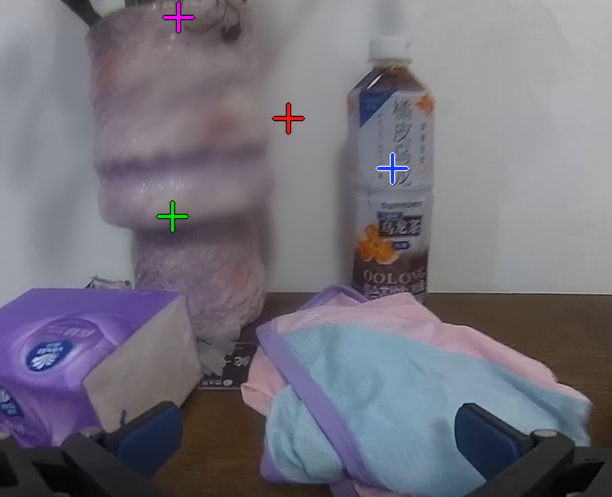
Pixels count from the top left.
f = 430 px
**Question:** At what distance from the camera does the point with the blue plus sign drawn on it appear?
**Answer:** 11.2in.

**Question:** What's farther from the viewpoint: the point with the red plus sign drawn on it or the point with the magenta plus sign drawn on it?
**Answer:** The point with the red plus sign drawn on it.

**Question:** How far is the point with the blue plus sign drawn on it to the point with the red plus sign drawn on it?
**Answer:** 4.5in.

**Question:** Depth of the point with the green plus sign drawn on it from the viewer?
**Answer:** 10.1in.

